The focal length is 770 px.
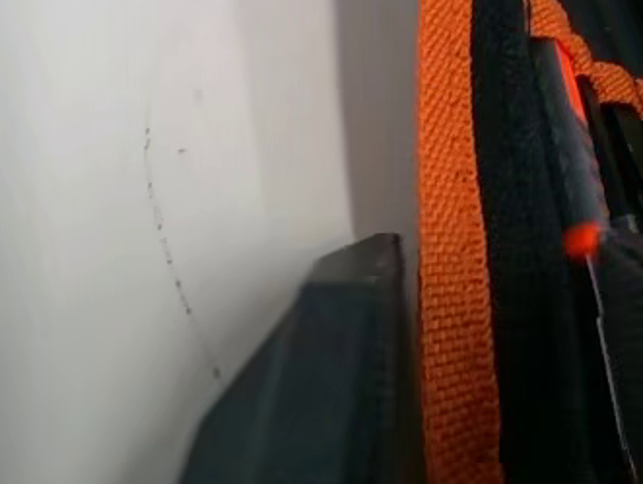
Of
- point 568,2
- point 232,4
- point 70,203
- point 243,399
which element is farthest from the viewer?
point 568,2

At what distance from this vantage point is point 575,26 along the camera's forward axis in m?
0.149

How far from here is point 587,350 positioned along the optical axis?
100 mm

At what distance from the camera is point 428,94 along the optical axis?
0.353ft

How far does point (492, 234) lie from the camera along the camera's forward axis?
10.2cm

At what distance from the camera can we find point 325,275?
0.084 m

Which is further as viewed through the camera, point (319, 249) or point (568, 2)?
point (568, 2)

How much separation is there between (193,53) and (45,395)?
0.170 feet

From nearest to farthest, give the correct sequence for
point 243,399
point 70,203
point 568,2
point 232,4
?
point 243,399 → point 70,203 → point 232,4 → point 568,2

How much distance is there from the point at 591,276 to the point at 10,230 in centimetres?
7.4

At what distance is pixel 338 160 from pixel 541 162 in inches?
1.19

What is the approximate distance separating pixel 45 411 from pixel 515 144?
6.9cm

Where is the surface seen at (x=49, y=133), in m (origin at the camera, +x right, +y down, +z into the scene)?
(-0.033, -0.013, 0.097)

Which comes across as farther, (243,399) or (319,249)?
(319,249)

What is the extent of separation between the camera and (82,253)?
0.092 m

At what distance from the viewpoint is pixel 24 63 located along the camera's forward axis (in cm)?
9.9

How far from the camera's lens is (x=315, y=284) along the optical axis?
81 mm

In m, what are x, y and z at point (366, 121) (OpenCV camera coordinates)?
(0.007, -0.019, 0.122)

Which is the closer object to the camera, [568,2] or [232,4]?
[232,4]

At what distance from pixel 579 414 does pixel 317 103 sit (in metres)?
0.059

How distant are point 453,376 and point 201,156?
44 millimetres

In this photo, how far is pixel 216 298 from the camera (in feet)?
0.317

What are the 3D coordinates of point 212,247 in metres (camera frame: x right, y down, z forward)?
(-0.013, 0.001, 0.100)
